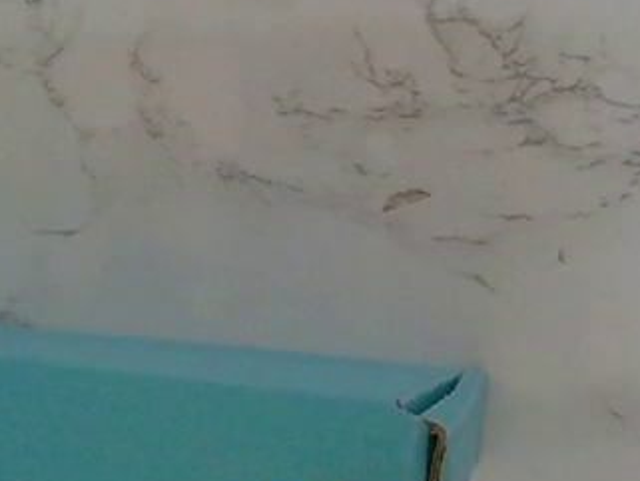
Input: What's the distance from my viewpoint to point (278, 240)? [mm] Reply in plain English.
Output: Maybe 249 millimetres.
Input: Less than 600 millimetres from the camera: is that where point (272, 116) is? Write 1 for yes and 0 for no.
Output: 1
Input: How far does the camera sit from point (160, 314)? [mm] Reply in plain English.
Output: 257 millimetres or so.
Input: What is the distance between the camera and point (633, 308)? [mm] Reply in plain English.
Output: About 221 millimetres from the camera.
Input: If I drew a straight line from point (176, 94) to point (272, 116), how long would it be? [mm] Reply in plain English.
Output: It comes to 35 millimetres.
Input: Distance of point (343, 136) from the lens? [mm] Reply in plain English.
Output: 247 millimetres from the camera.
